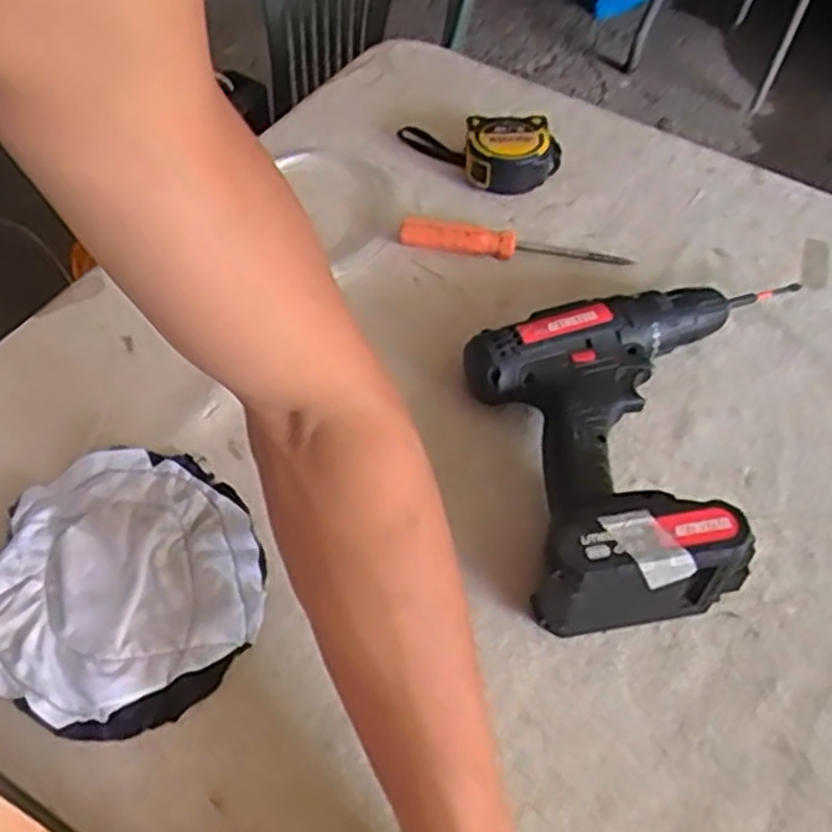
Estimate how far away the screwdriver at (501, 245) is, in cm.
61.5
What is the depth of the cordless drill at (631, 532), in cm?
49.2
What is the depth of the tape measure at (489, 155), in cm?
66.9
